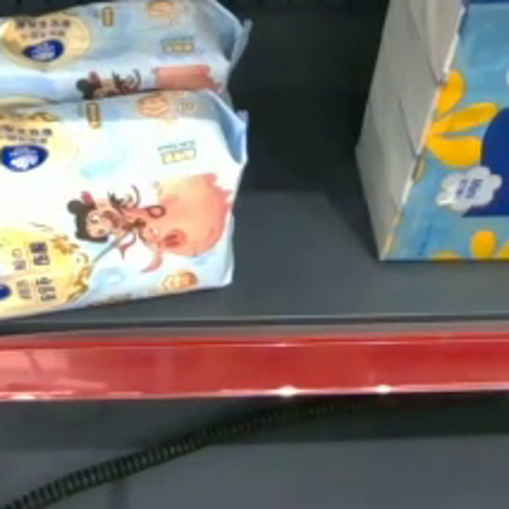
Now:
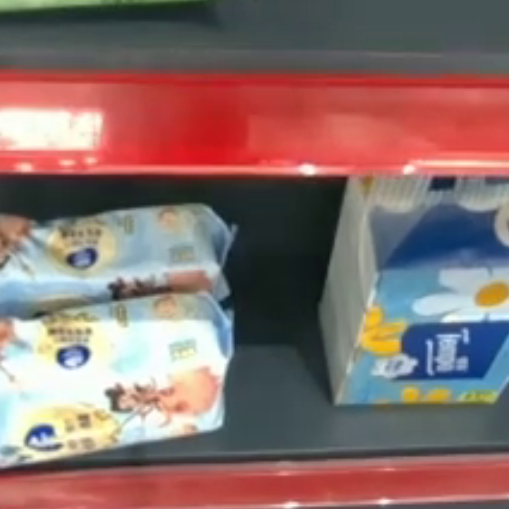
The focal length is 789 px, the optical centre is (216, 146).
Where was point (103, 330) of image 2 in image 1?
[68, 132]
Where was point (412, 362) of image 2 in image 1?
[493, 182]
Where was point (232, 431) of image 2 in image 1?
[244, 290]
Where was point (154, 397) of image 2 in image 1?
[137, 220]
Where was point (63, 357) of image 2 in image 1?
[9, 156]
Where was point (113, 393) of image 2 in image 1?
[79, 208]
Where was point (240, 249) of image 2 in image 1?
[252, 85]
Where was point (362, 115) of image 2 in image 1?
out of view
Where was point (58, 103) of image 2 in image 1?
out of view
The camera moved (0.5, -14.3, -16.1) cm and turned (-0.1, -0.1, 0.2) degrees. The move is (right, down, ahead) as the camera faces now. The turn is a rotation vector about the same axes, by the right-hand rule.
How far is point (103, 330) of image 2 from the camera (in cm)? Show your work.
Same point in image 1: (68, 132)
Lens distortion: small
Corrected for the turn = (68, 132) rotated by (0.1, 0.1, -0.2) degrees = (69, 131)
Parallax in y = 131 − 330 = -199 px
Pixels from centre = 131 − 146 = -15 px
Depth = (focal length × move down − pixels from centre × move ahead) / parallax = (789 × (-14.3) − (-15) × (-16.1)) / (-199) = (-11282.7 − 241.5) / (-199) = -11524.2 / (-199) = 57.9 cm
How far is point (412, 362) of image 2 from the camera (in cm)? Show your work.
Same point in image 1: (493, 182)
Lens distortion: small
Corrected for the turn = (493, 182) rotated by (0.1, 0.1, -0.2) degrees = (495, 180)
Parallax in y = 180 − 362 = -182 px
Pixels from centre = 180 − 146 = 34 px
Depth = (focal length × move down − pixels from centre × move ahead) / parallax = (789 × (-14.3) − 34 × (-16.1)) / (-182) = (-11282.7 − (-547.4)) / (-182) = -10735.3 / (-182) = 59.0 cm
